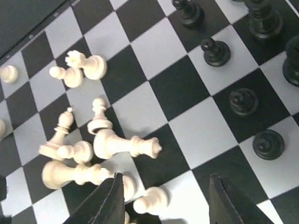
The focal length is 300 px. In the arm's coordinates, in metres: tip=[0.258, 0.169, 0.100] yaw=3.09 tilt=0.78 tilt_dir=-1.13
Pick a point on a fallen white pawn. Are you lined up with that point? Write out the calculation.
Fallen white pawn: at (154, 197)
Going straight down, the gripper lands at: (225, 177)
Gap right in the picture ~ -0.039 m
Gap up in the picture ~ -0.012 m
Picture right, in the arm's axes = (cos(yaw), sin(yaw)) = (cos(3.09), sin(3.09)) = (-0.999, 0.052)
Picture up, in the arm's axes = (-sin(yaw), cos(yaw)) = (-0.052, -0.999)
Move = gap right * picture right + gap up * picture up = -0.039 * (-0.999, 0.052) + (-0.012) * (-0.052, -0.999) = (0.040, 0.010) m
Goal = tip + move = (0.258, 0.169) + (0.040, 0.010) = (0.298, 0.179) m
Length of the move = sqrt(0.040**2 + 0.010**2) = 0.041 m
Lined up (within 0.02 m)? 0.041 >= 0.02, so no
